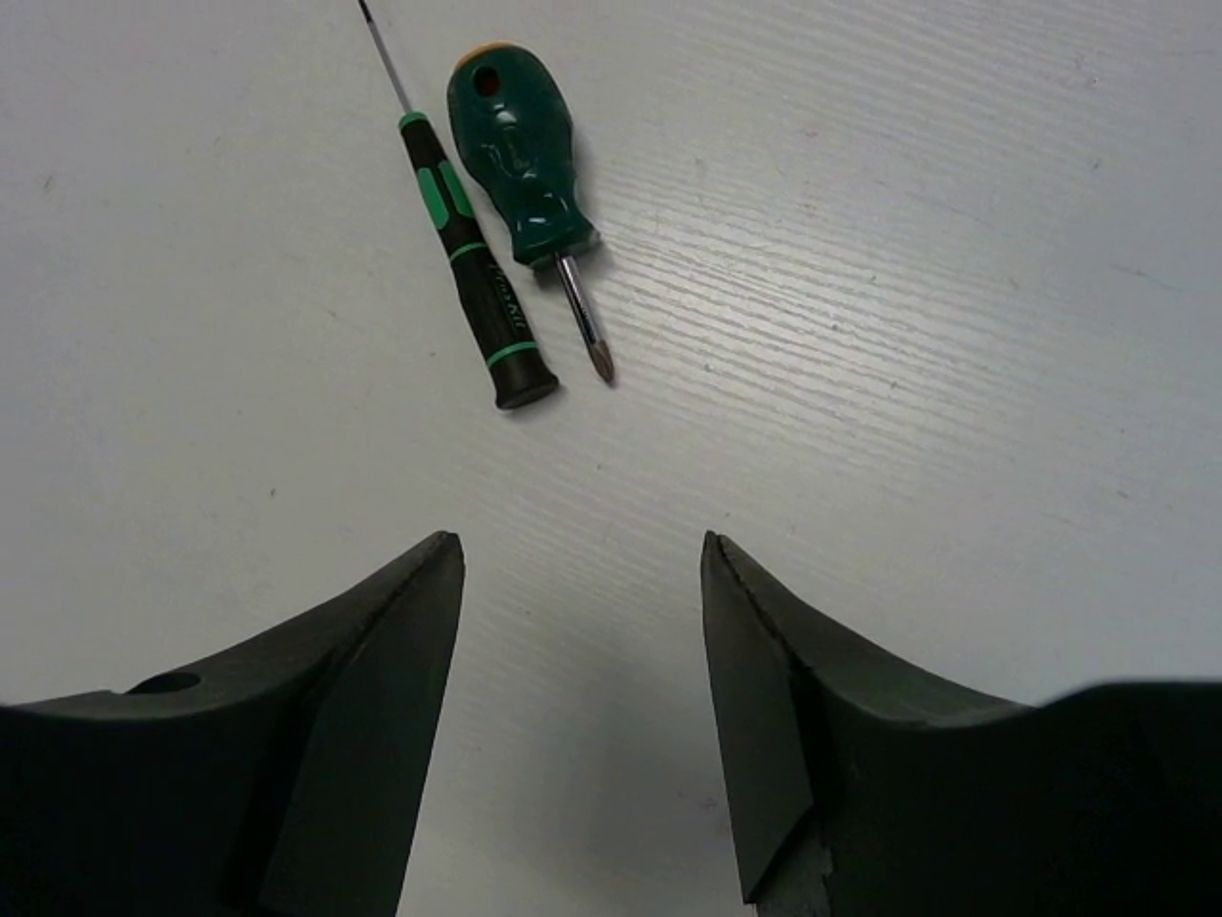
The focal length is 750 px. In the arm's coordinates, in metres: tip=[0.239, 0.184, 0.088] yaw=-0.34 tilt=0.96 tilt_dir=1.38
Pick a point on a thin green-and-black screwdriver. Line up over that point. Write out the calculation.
Thin green-and-black screwdriver: pixel (524, 381)
Where the gripper would land: (641, 540)
Error right in the picture ≈ -0.032 m
Error up in the picture ≈ 0.046 m
Picture right, in the arm's axes = (cos(yaw), sin(yaw)) = (cos(-0.34), sin(-0.34)) = (0.943, -0.333)
Picture up, in the arm's axes = (-sin(yaw), cos(yaw)) = (0.333, 0.943)
Move = error right × picture right + error up × picture up = -0.032 × (0.943, -0.333) + 0.046 × (0.333, 0.943) = (-0.015, 0.054) m
Target = tip + move = (0.239, 0.184) + (-0.015, 0.054) = (0.224, 0.238) m
Length of the move = √((-0.015)² + 0.054²) = 0.056 m
Lined up already (within 0.02 m)? 0.056 ≥ 0.02, so no
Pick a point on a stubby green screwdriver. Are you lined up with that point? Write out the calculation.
Stubby green screwdriver: pixel (510, 123)
Where the gripper would land: (641, 540)
Error right in the picture ≈ -0.032 m
Error up in the picture ≈ 0.114 m
Picture right, in the arm's axes = (cos(yaw), sin(yaw)) = (cos(-0.34), sin(-0.34)) = (0.943, -0.333)
Picture up, in the arm's axes = (-sin(yaw), cos(yaw)) = (0.333, 0.943)
Move = error right × picture right + error up × picture up = -0.032 × (0.943, -0.333) + 0.114 × (0.333, 0.943) = (0.008, 0.118) m
Target = tip + move = (0.239, 0.184) + (0.008, 0.118) = (0.247, 0.302) m
Length of the move = √(0.008² + 0.118²) = 0.118 m
Lined up (within 0.02 m)? 0.118 ≥ 0.02, so no
